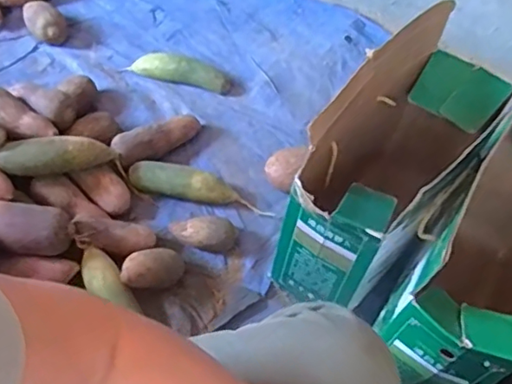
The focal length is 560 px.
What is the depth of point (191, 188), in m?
0.984
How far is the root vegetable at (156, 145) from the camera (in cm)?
104.9
